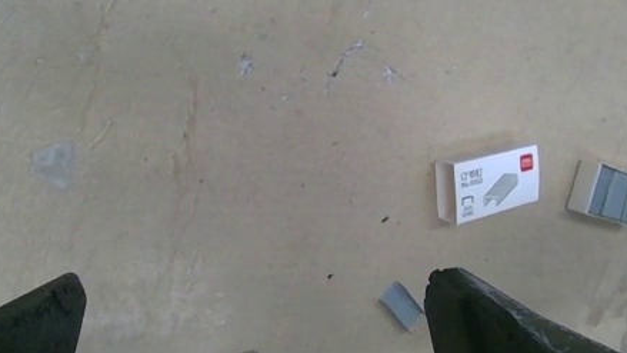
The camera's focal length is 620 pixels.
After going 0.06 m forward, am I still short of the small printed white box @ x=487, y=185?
yep

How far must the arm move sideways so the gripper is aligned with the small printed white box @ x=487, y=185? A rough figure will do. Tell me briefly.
Roughly 0.10 m to the right.

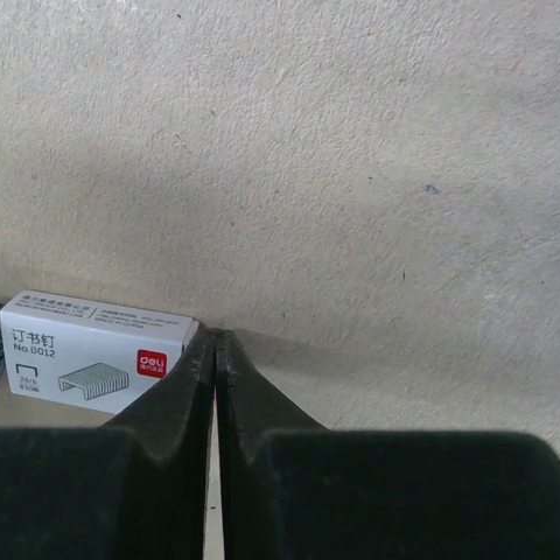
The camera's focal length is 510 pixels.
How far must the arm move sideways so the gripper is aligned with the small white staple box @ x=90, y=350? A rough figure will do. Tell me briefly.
Roughly 0.03 m to the left.

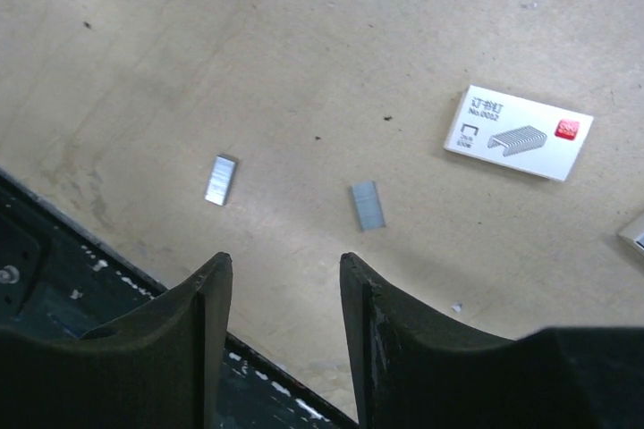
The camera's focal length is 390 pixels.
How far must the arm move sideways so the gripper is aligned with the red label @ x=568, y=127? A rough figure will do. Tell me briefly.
Roughly 0.12 m to the right.

